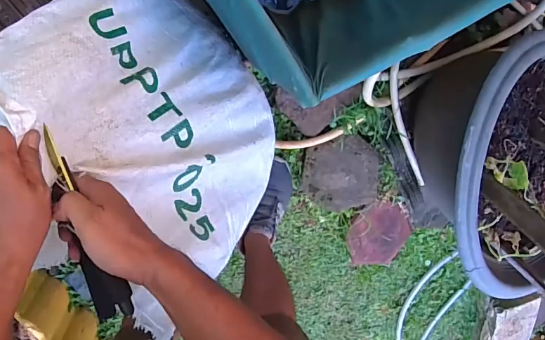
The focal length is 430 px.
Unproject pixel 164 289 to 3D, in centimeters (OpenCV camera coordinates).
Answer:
(-9.0, 10.2, 34.9)

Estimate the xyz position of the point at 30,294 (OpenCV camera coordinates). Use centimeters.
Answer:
(-65.1, 34.0, 100.5)

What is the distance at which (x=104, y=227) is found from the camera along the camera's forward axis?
1.117 feet

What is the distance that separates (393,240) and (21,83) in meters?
1.025

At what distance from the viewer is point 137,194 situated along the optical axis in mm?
499

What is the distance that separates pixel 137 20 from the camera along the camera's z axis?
519 mm

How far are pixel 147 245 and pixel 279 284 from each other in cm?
56.5

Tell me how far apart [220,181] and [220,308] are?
0.305 meters

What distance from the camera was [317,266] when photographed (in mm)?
1229

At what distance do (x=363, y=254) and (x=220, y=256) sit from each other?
2.160ft

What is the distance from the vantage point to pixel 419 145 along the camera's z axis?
0.925 metres

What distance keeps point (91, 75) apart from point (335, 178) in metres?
0.719

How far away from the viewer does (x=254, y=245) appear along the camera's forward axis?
96.2 cm

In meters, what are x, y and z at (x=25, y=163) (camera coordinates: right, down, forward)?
(-0.214, -0.010, 0.335)

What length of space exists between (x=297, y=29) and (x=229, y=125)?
17.9cm

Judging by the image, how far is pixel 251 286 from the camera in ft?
2.787

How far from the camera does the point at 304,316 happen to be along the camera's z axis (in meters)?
1.302

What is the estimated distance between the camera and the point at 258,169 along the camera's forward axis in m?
0.710
